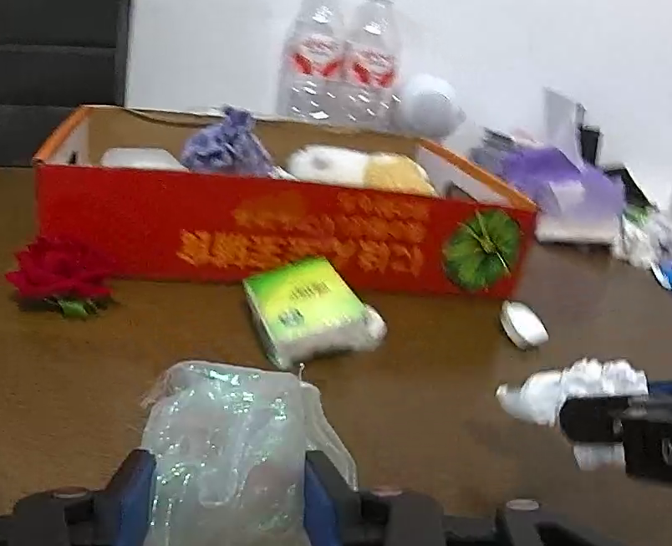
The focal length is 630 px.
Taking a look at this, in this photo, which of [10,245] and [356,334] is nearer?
[356,334]

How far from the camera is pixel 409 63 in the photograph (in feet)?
2.403

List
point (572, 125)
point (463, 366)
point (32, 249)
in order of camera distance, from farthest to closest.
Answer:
point (572, 125) > point (463, 366) > point (32, 249)

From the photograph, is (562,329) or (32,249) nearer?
(32,249)

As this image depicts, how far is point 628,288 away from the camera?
1.729 ft

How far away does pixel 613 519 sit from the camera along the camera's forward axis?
23.5cm

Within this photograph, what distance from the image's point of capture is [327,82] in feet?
2.198

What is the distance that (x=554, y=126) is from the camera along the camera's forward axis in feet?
2.100

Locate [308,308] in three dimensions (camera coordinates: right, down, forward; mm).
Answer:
(-14, 18, 310)

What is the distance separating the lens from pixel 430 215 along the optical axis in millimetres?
388

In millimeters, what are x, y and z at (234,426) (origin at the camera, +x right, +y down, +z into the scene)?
(-22, 34, 135)

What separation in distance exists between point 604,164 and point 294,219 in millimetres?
652

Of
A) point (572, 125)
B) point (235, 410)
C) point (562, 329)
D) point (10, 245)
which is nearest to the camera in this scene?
point (235, 410)

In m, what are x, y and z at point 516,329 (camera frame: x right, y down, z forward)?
(0.111, 0.033, 0.370)

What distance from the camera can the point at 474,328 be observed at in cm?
38.3

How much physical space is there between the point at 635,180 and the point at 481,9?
0.359 m

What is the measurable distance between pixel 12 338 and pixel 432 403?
20.9 centimetres

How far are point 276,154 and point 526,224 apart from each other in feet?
0.843

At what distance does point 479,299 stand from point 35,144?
439 millimetres

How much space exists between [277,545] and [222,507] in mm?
16

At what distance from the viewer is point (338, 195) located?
0.368m

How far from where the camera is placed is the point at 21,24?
512 millimetres

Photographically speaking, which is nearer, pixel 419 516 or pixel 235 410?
pixel 419 516
